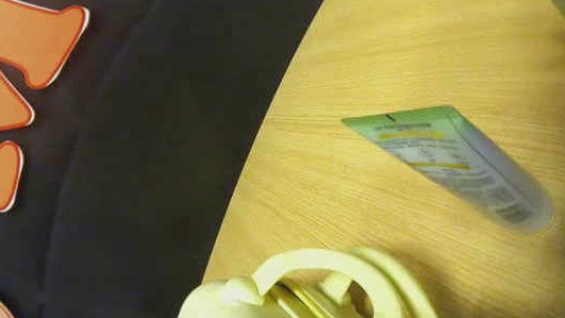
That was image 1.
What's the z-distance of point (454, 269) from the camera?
22.6 cm
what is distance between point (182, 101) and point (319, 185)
30.1 cm
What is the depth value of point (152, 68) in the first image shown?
53.3 cm
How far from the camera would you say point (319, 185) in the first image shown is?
44.0 cm
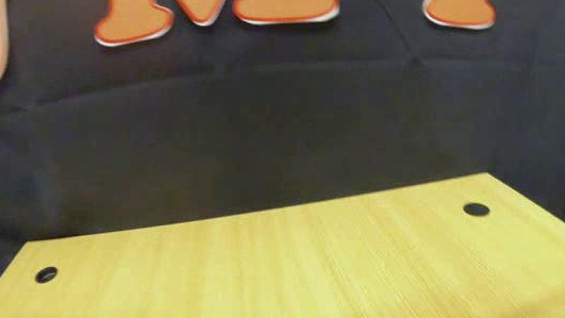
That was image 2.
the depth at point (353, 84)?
54.0 cm
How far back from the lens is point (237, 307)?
41.8 cm
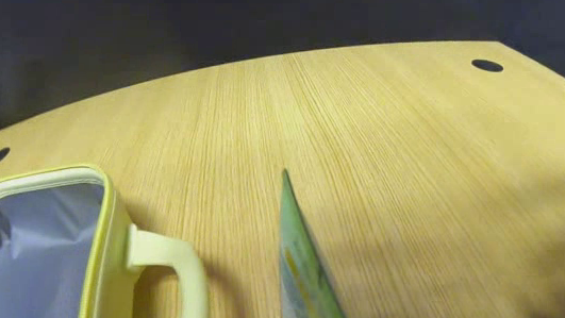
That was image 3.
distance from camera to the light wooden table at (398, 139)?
32.2 cm
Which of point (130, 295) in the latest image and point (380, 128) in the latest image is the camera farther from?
Point (380, 128) in the latest image
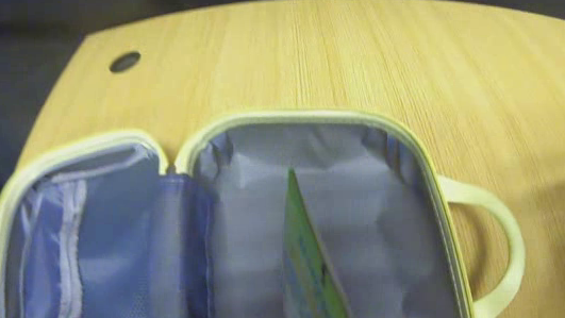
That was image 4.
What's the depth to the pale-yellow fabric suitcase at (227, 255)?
29.1 cm
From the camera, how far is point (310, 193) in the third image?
27.5 cm
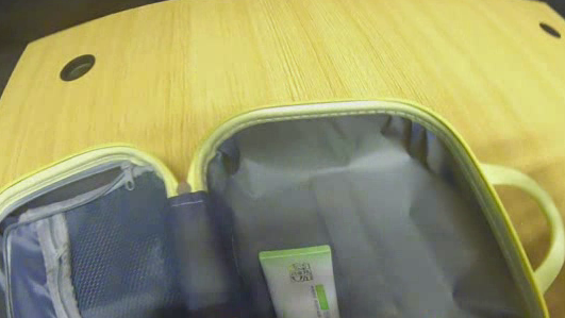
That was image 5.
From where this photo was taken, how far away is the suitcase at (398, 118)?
28.2 cm
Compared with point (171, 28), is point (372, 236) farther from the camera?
No
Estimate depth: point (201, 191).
22.2 cm
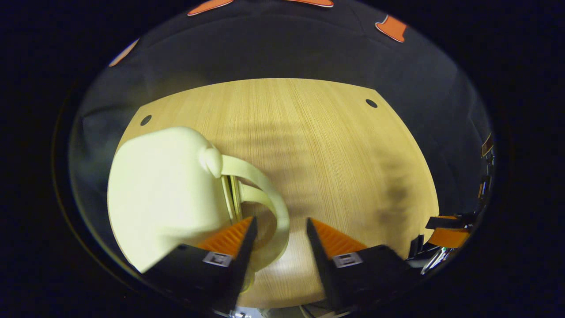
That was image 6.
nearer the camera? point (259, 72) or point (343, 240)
Point (343, 240)
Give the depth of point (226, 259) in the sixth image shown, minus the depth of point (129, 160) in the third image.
-29.9 cm
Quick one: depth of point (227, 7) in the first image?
54.9 cm
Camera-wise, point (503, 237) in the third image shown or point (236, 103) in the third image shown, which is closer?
Point (503, 237) in the third image shown
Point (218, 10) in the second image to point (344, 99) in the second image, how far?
26.0 cm
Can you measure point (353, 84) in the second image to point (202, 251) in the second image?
40.4 cm
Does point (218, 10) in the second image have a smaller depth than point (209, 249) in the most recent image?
No
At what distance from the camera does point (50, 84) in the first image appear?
44.2 cm
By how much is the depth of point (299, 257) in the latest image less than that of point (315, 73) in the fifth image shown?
18.6 cm
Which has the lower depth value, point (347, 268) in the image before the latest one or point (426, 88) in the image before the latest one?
Point (347, 268) in the image before the latest one
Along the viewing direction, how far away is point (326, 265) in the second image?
48.7 cm
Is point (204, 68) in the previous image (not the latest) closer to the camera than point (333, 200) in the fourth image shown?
No
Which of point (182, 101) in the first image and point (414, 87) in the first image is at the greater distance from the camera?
Point (182, 101) in the first image
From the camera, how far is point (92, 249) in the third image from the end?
27.9 cm
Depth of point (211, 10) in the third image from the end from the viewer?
55.0 cm
